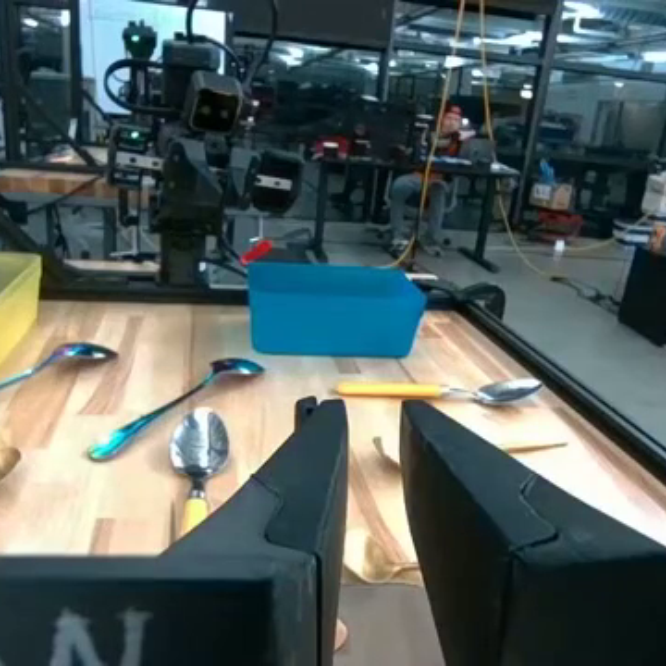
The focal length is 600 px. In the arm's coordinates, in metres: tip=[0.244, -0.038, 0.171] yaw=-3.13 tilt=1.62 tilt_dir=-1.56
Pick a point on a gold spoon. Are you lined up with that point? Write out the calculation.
Gold spoon: at (365, 561)
Spot straight below the gripper: below the picture
Offset right in the picture ≈ 0.030 m
Offset up in the picture ≈ 0.179 m
Picture right, in the arm's axes = (cos(yaw), sin(yaw)) = (cos(-3.13), sin(-3.13)) = (-1.000, -0.012)
Picture up, in the arm's axes = (-sin(yaw), cos(yaw)) = (0.012, -1.000)
Move = offset right × picture right + offset up × picture up = 0.030 × (-1.000, -0.012) + 0.179 × (0.012, -1.000) = (-0.028, -0.179) m
Target = tip + move = (0.244, -0.038) + (-0.028, -0.179) = (0.216, -0.217) m
Distance to move = √((-0.028)² + (-0.179)²) = 0.181 m
Lined up (within 0.02 m)? 0.181 ≥ 0.02, so no
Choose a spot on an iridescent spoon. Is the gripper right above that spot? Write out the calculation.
Iridescent spoon: at (230, 367)
Spot straight below the gripper: below the picture
Offset right in the picture ≈ -0.079 m
Offset up in the picture ≈ 0.401 m
Picture right, in the arm's axes = (cos(yaw), sin(yaw)) = (cos(-3.13), sin(-3.13)) = (-1.000, -0.012)
Picture up, in the arm's axes = (-sin(yaw), cos(yaw)) = (0.012, -1.000)
Move = offset right × picture right + offset up × picture up = -0.079 × (-1.000, -0.012) + 0.401 × (0.012, -1.000) = (0.084, -0.400) m
Target = tip + move = (0.244, -0.038) + (0.084, -0.400) = (0.328, -0.438) m
Distance to move = √(0.084² + (-0.400)²) = 0.409 m
Lined up (within 0.02 m)? 0.409 ≥ 0.02, so no
